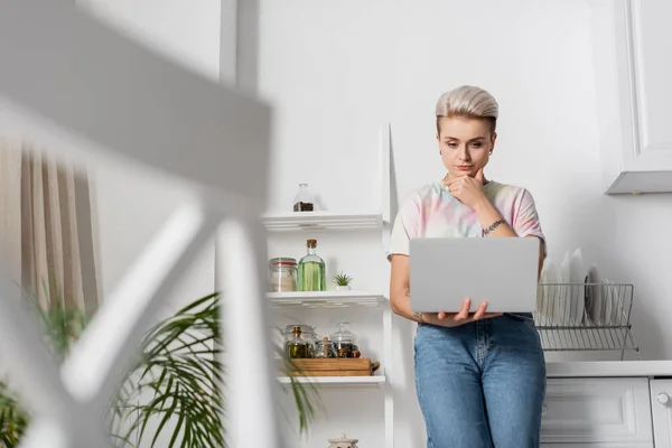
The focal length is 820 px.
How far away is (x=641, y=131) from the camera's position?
2346 mm

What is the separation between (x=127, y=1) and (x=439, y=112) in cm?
141

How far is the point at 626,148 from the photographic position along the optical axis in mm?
2336

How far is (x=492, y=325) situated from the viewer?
1.78 meters

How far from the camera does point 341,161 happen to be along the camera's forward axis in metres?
2.74

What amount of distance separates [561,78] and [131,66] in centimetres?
268

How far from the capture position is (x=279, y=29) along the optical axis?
2.87 m

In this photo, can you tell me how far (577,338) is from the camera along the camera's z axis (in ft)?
8.25

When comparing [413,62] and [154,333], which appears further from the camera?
[413,62]

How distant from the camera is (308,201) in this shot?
8.59 feet

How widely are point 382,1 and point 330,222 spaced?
848mm

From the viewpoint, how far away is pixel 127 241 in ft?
0.77

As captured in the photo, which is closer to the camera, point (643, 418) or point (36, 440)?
point (36, 440)

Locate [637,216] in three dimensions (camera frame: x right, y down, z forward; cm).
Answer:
(96, -2, 261)

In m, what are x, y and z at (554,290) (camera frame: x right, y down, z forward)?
(0.64, 0.20, 2.40)

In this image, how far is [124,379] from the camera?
0.23 metres

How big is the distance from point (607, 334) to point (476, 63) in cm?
99

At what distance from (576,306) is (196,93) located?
2.29m

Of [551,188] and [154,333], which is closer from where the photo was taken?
[154,333]

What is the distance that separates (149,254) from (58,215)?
0.15ft

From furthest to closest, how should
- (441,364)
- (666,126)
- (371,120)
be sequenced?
(371,120) → (666,126) → (441,364)

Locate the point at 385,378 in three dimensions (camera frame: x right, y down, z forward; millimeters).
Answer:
(150, 463, 2457)

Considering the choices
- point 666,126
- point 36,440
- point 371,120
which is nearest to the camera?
point 36,440
